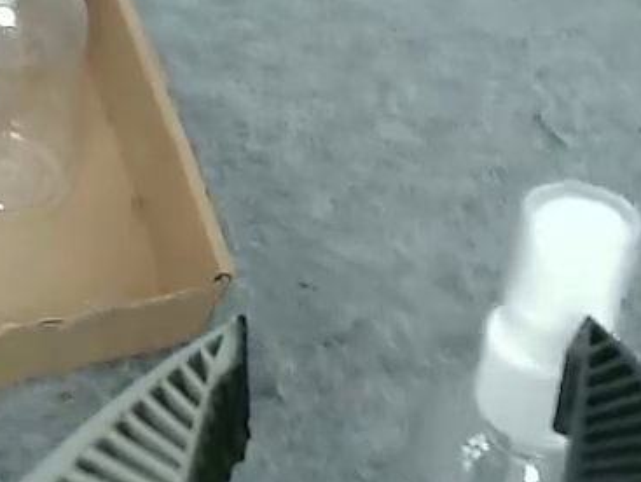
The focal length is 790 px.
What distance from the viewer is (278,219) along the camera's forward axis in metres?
0.375

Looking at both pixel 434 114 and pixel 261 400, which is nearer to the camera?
pixel 261 400

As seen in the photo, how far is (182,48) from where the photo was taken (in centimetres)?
41.6

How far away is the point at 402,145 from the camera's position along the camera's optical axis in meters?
0.422

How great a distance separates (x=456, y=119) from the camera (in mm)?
446

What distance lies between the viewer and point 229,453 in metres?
0.114

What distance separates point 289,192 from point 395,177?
0.198 ft

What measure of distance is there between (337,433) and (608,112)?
0.288m

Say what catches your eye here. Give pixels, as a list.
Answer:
- bottle [551,292]

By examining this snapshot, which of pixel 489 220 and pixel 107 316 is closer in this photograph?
pixel 107 316

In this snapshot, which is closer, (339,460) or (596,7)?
(339,460)

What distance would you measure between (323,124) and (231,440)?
0.311 metres

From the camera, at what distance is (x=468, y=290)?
1.263 ft

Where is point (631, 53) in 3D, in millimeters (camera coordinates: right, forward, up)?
(209, 529, 126)

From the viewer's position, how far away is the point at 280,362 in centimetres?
33.8

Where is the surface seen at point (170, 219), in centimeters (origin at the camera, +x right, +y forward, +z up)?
(-6.4, 33.9, 0.9)

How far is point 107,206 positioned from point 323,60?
154 millimetres

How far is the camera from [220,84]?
0.409 metres
